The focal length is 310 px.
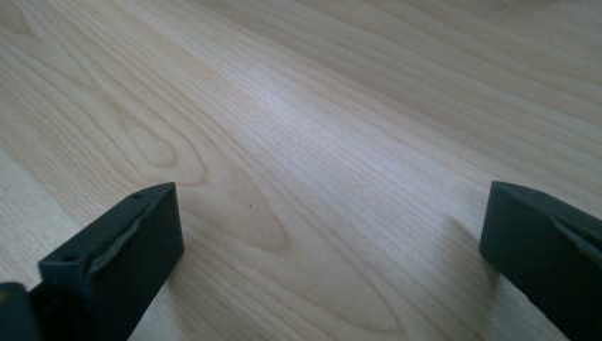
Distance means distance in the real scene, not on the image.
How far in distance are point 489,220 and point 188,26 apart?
182mm

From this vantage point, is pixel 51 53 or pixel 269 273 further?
pixel 51 53

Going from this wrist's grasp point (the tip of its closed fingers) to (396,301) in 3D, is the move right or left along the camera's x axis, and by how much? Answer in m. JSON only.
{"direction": "right", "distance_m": 0.026}

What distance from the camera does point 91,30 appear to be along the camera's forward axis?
180 mm

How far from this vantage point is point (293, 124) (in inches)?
5.84

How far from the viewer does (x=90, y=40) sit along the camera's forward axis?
0.577 ft

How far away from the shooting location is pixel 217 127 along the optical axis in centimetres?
14.7

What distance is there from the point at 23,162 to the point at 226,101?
9.5cm

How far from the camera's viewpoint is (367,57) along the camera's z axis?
17.0cm

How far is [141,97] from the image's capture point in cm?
15.6

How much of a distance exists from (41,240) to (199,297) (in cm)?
6.9

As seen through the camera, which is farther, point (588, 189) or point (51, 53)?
point (51, 53)

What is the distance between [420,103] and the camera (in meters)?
0.155

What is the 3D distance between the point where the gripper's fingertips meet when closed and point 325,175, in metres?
0.024

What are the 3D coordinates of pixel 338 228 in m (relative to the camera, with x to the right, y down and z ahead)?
(0.015, 0.023, 0.125)

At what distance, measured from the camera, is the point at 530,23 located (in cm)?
18.3

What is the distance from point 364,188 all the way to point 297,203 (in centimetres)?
2.9

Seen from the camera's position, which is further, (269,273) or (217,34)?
(217,34)

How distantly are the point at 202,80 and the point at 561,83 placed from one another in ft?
0.620

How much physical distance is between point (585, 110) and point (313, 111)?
0.136 m

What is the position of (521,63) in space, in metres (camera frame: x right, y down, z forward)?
(0.121, -0.059, 0.168)

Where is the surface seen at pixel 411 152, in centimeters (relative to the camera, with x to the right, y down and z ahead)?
(5.1, -0.8, 14.1)

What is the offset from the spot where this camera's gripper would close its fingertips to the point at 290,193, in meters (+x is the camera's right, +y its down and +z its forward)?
(-0.013, 0.004, 0.019)

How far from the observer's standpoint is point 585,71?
16.5 cm

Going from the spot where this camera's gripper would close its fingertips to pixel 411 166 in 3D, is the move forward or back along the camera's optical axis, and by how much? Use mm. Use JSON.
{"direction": "forward", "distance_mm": 25}
